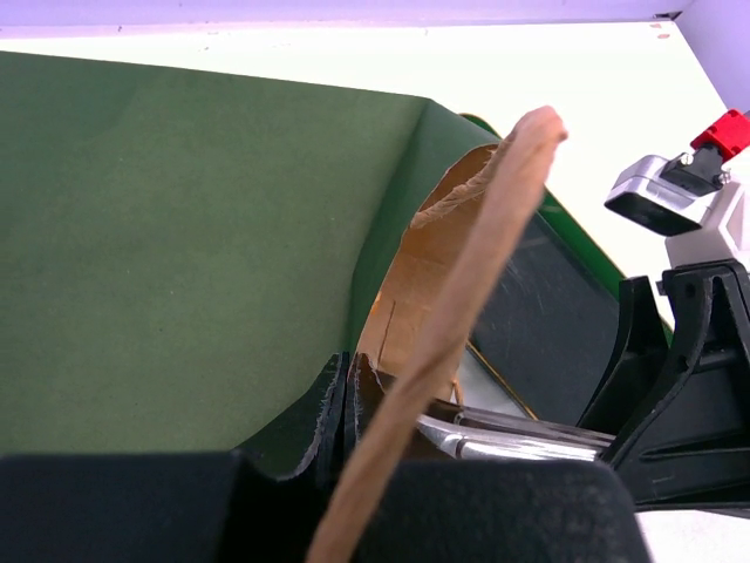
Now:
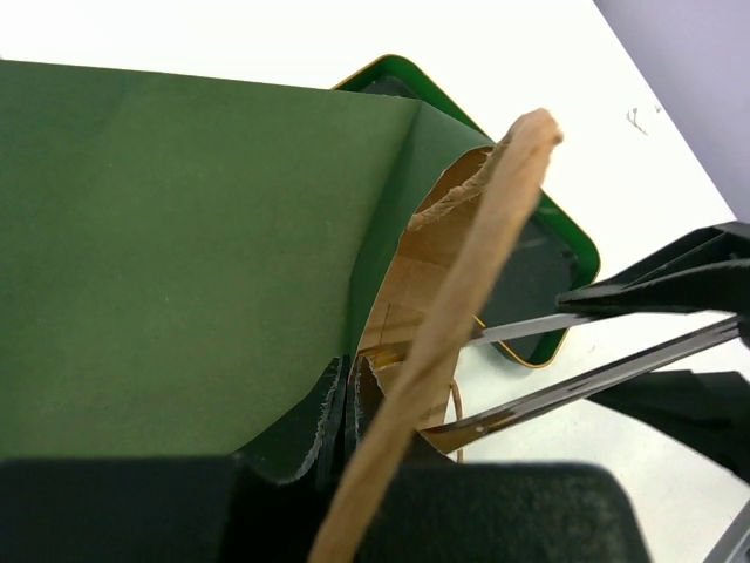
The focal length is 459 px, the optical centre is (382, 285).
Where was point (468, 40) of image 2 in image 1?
[546, 92]
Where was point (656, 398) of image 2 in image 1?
moved
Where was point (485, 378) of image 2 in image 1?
hidden
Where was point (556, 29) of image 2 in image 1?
[643, 78]
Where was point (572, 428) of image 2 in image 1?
hidden
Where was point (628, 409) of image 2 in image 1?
moved
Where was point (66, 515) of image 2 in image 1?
on the gripper
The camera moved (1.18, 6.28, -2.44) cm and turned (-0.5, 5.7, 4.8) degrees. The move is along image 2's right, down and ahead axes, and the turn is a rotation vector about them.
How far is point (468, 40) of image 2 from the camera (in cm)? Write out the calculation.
Match in image 1: (546, 92)
Lens distortion: small
With the camera's turn undone = (546, 92) rotated by (0.5, -5.7, -4.8) degrees = (480, 82)
Parallax in y = 82 - 40 = 42 px
Pixels from centre = 82 - 285 = -203 px
Depth = (focal length * move down - pixels from centre * move ahead) / parallax = (459 * 6.28 - (-203) * (-2.44)) / 42 = (2882.52 - 495.32) / 42 = 2387.2 / 42 = 56.8 cm
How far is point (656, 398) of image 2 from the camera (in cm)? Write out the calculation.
Match in image 1: it moved, so can't triangulate
Estimated depth ~ 21.1 cm
